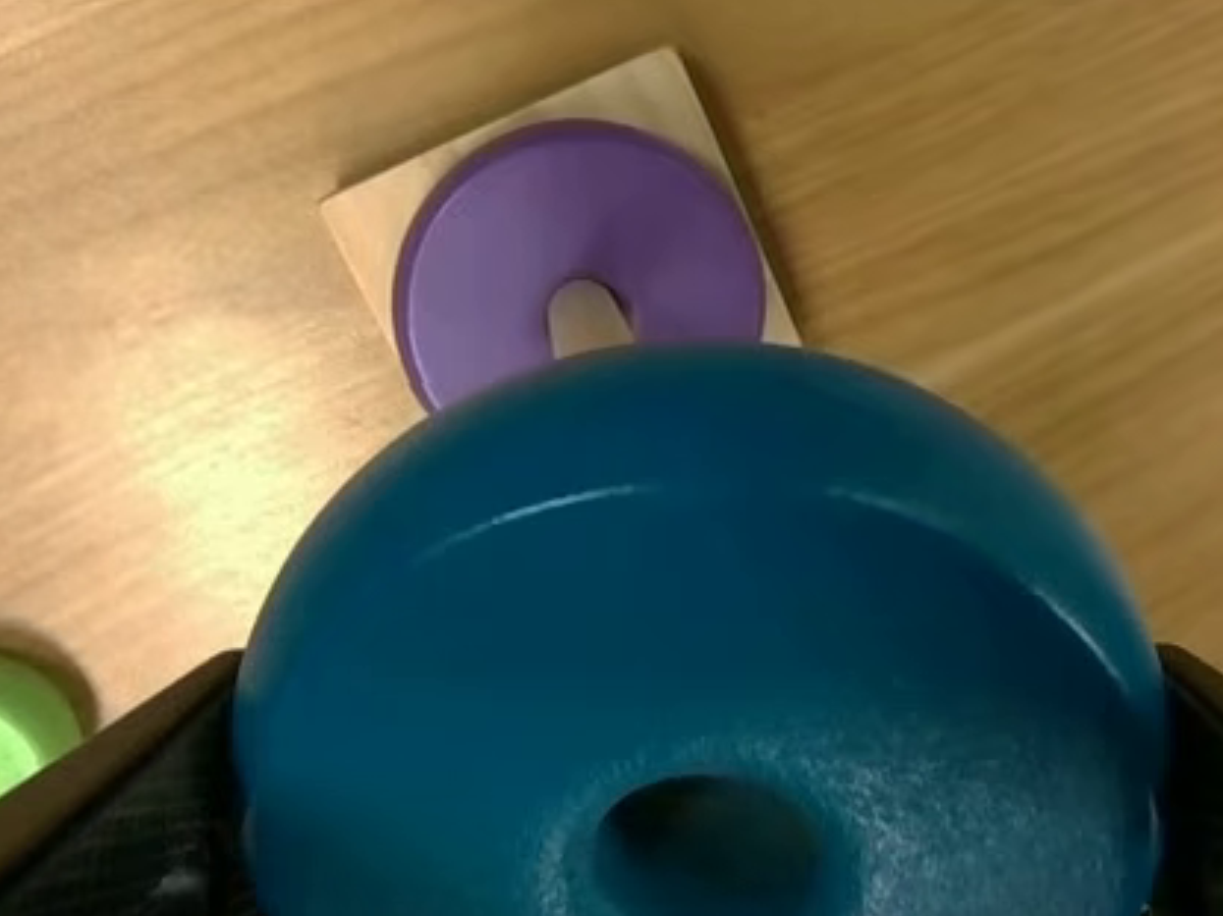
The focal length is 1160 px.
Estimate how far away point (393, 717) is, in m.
0.073
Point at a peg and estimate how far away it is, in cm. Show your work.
Location: (590, 316)
Edges: (548, 324), (620, 308)
Size in pixels = √((620 - 548)² + (324 - 308)²) = 74 px
Physical size ≈ 1.4 cm
Depth = focal length · physical size / size in pixels = 1160 · 1.4 / 74 = 21.9 cm
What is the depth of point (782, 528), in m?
0.069
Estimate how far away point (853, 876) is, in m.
0.077
